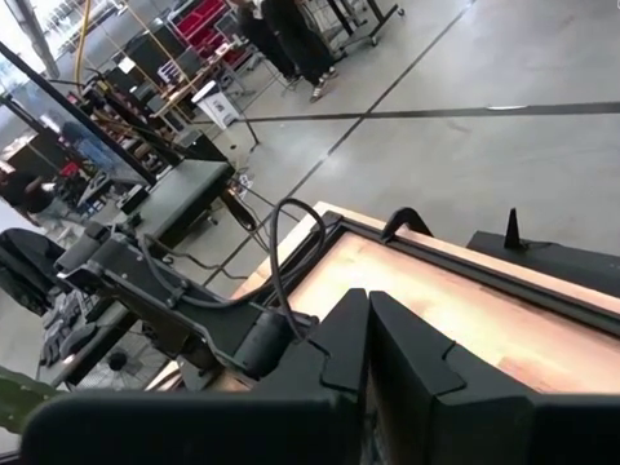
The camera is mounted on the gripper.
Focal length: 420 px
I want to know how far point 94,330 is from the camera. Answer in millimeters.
1141 mm.
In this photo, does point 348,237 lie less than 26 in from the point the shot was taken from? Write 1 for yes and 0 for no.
0
